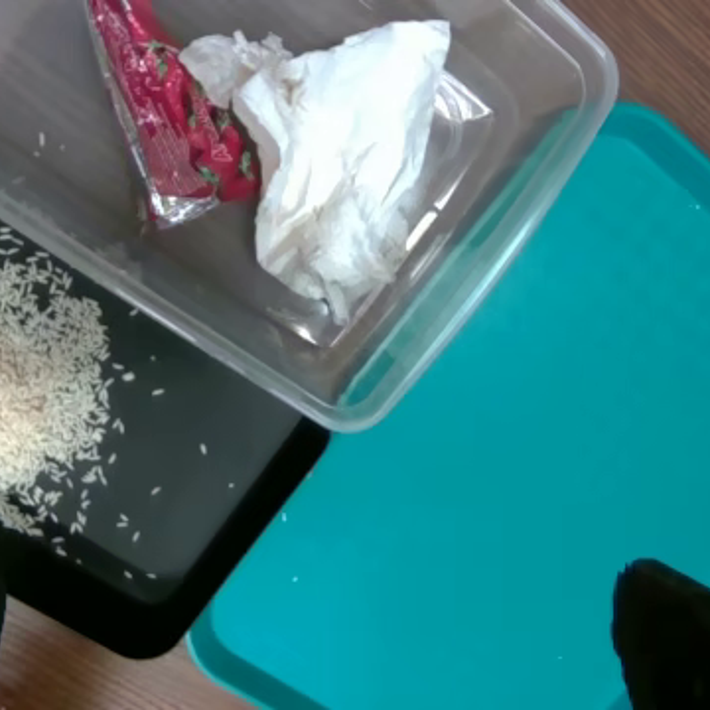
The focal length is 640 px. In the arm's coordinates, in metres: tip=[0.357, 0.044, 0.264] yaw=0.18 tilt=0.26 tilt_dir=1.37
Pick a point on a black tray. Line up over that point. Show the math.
Black tray: pixel (137, 618)
Spot straight below the gripper: (262, 316)
Offset right in the image ~ -0.077 m
Offset up in the image ~ -0.183 m
Image right, in the arm's axes = (cos(yaw), sin(yaw)) = (cos(0.18), sin(0.18)) = (0.984, 0.179)
Image up, in the arm's axes = (-sin(yaw), cos(yaw)) = (-0.179, 0.984)
Move = offset right * image right + offset up * image up = -0.077 * (0.984, 0.179) + (-0.183) * (-0.179, 0.984) = (-0.043, -0.194) m
Target = tip + move = (0.357, 0.044) + (-0.043, -0.194) = (0.314, -0.150) m
Length of the move = sqrt((-0.043)**2 + (-0.194)**2) = 0.199 m
Lined up before moving (within 0.02 m)? 0.199 >= 0.02, so no
